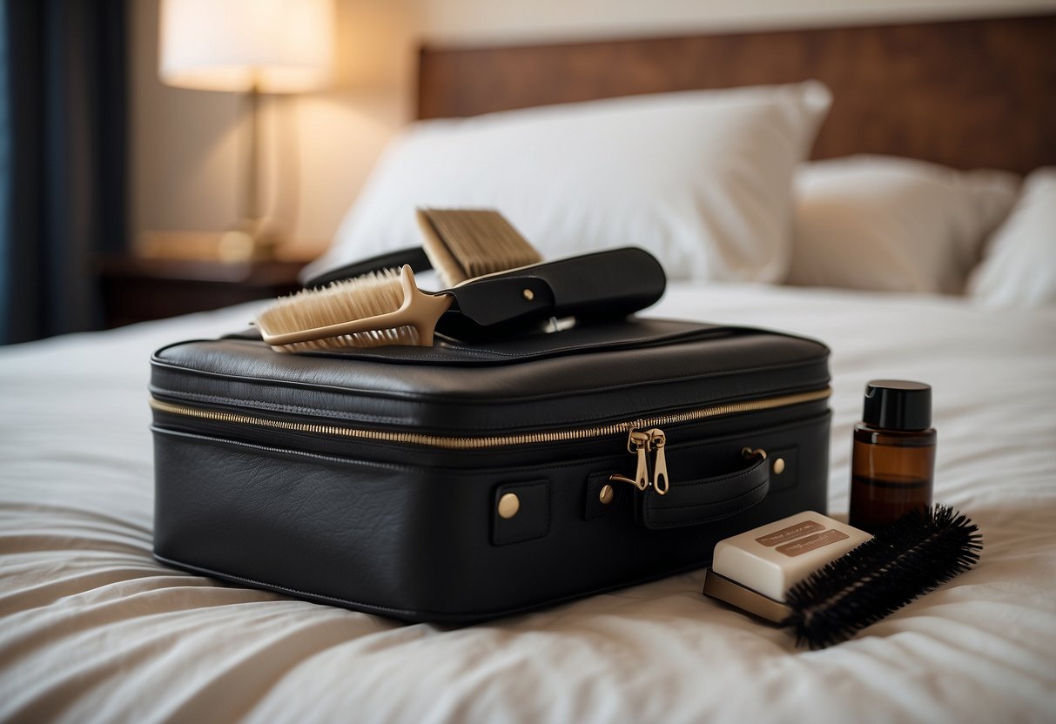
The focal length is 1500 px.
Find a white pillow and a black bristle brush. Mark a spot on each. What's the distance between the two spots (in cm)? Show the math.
White pillow: pixel (610, 178), depth ≈ 158.0 cm
Black bristle brush: pixel (881, 575), depth ≈ 76.7 cm
Difference in the image plane ≈ 31.7 cm
Depth difference = 158.0 - 76.7 = 81.3 cm
Total distance = √(difference in the image plane² + depth difference²) = √(31.7² + 81.3²) = 87.3 cm
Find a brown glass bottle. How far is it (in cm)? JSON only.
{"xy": [891, 454], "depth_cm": 85.5}
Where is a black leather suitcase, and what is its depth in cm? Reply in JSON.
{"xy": [482, 461], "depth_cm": 75.2}
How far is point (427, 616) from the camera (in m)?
0.75
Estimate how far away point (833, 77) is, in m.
2.02
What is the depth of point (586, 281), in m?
0.90
